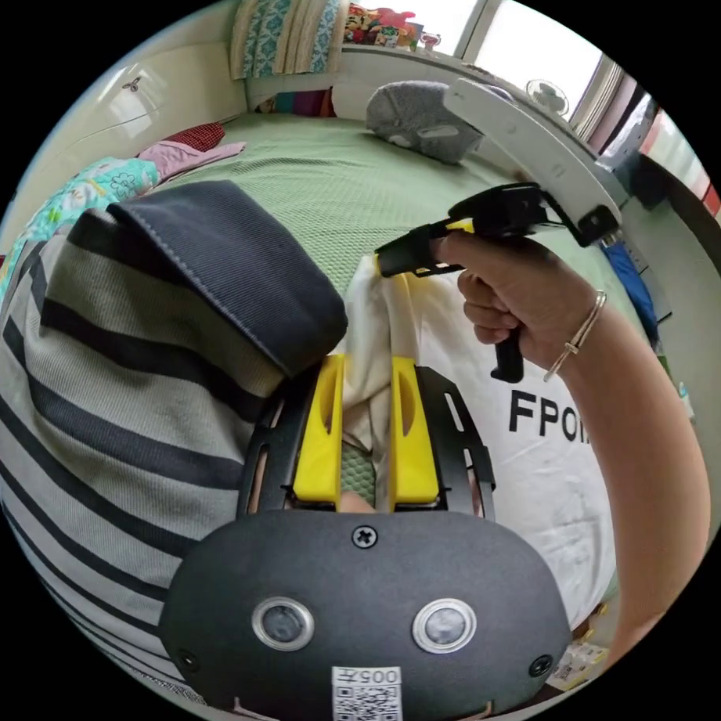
**How far away does the spot at column 502, row 415 sit from the point where this was shot (inches)? Return JSON.**
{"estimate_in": 8.0}

**How long would a straight line from the spot at column 487, row 382 to the spot at column 355, row 472 be (inches)? Return JSON.**
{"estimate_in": 6.4}

**Which is closer to where the photo was taken from, the spot at column 366, row 438 or the spot at column 285, row 443? Return JSON.**
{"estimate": "spot at column 285, row 443"}

**Estimate the true distance between the spot at column 358, row 472 and the spot at column 502, row 415. Report lengths in inches. Return JSON.**
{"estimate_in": 6.5}

